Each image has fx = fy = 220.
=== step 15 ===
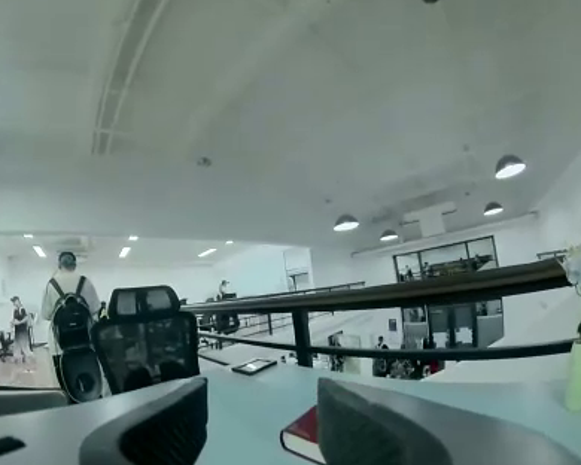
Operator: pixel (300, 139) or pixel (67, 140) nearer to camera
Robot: pixel (67, 140)
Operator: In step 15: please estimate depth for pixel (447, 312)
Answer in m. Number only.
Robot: 5.85
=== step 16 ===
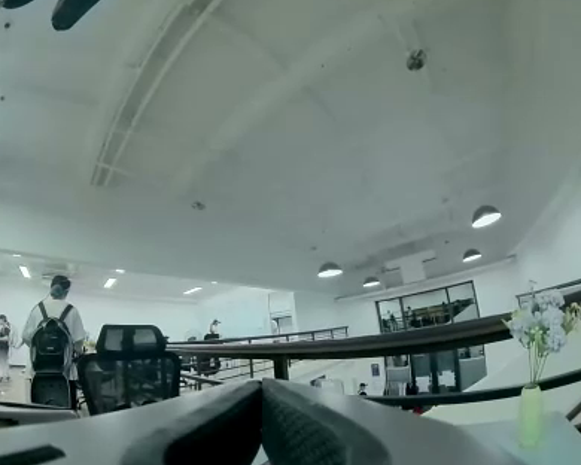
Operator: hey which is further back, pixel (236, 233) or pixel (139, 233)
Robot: pixel (236, 233)
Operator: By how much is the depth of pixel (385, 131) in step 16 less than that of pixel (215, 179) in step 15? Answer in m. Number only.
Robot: 0.87
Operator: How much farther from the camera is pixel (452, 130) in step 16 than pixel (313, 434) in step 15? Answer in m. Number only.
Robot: 2.74
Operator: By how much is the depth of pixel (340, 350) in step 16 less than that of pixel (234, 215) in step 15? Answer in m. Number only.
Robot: 3.45
